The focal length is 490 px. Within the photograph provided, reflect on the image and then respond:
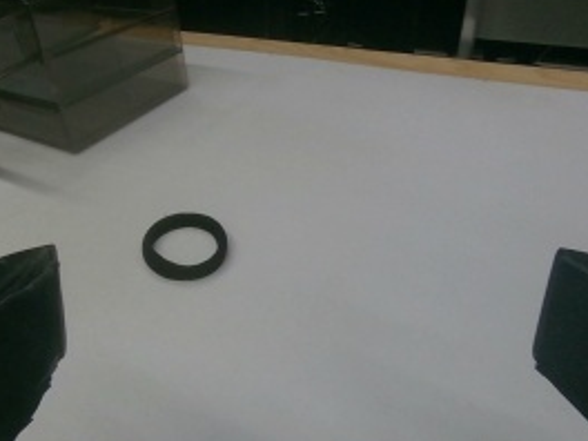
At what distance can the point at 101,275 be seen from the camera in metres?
0.24

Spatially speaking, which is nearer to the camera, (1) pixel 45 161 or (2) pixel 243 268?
(2) pixel 243 268

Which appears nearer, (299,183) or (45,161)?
(299,183)

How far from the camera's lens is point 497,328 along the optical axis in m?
0.21

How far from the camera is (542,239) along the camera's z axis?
0.853ft

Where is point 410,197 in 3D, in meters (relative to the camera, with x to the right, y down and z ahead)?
(0.068, -0.013, 0.292)

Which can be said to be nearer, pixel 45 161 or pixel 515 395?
pixel 515 395

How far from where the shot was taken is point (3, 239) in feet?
0.88

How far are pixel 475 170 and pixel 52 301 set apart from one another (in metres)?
0.28

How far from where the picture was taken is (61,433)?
17.5 centimetres

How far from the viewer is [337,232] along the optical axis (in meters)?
0.27

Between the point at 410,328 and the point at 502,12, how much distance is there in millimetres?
1685

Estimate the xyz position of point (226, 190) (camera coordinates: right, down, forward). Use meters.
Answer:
(-0.043, -0.019, 0.301)

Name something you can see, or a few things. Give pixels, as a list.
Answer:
- ring (185, 246)

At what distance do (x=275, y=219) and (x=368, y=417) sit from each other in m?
0.13

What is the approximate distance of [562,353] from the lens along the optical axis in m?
0.09

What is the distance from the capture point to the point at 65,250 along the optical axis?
0.26 m

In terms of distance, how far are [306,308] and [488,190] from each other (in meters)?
0.14
